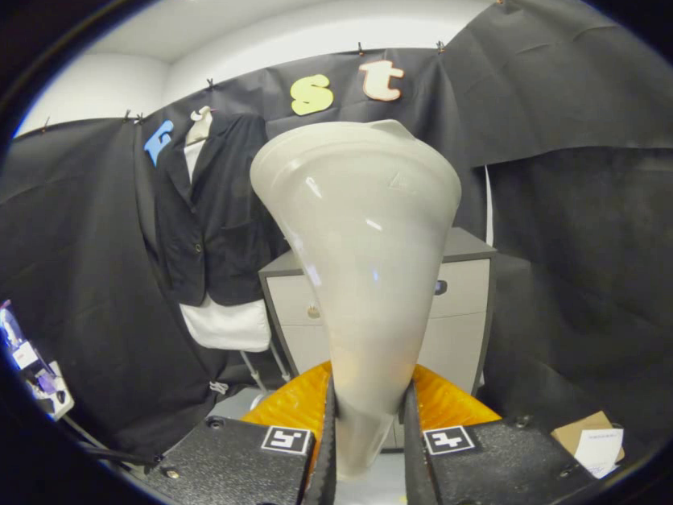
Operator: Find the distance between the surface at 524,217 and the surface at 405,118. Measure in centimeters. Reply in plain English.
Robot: The Euclidean distance from the surface at 524,217 to the surface at 405,118 measures 67.3 cm.
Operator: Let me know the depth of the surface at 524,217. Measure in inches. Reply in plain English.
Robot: From the lens, the surface at 524,217 is about 27.6 in away.
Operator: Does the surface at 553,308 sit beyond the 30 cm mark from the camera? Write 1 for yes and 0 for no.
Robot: 1
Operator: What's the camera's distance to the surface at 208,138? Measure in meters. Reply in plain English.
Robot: In this image, the depth of the surface at 208,138 is roughly 0.636 m.
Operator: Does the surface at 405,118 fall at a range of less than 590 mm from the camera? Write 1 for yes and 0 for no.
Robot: 0
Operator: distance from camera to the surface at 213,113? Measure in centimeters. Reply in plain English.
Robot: Along the camera's viewing axis, the surface at 213,113 is 65.9 cm out.
